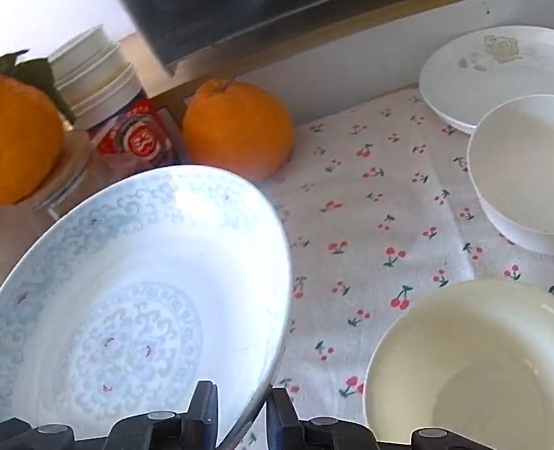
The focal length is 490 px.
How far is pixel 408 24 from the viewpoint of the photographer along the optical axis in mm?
440

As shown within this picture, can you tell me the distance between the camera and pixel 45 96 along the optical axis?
1.116 ft

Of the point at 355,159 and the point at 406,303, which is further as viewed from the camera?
the point at 355,159

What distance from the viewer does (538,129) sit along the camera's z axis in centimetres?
30.8

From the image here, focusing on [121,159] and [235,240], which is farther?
[121,159]

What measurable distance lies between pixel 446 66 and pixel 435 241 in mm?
202

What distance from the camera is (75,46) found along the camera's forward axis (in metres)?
0.390

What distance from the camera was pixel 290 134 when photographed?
438 millimetres

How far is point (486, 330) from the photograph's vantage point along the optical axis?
0.244 metres

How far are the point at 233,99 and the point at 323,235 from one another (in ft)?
0.442

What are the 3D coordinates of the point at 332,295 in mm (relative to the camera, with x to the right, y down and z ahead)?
(38, 47, 334)

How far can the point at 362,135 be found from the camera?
0.443 m

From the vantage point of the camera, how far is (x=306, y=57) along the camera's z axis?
464 mm

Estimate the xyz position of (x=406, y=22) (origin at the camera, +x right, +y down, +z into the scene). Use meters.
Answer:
(0.125, -0.195, 0.439)

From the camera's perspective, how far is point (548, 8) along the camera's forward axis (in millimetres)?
416

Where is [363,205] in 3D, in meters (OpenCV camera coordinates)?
(0.067, -0.016, 0.382)

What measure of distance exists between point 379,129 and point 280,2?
0.465 ft

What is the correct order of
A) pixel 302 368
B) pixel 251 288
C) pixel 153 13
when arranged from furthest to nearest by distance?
pixel 153 13 > pixel 302 368 > pixel 251 288

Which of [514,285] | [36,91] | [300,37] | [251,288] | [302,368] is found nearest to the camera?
[251,288]

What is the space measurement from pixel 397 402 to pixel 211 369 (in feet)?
0.386

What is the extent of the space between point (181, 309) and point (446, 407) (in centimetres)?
15.5

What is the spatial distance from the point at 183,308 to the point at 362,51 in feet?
1.183
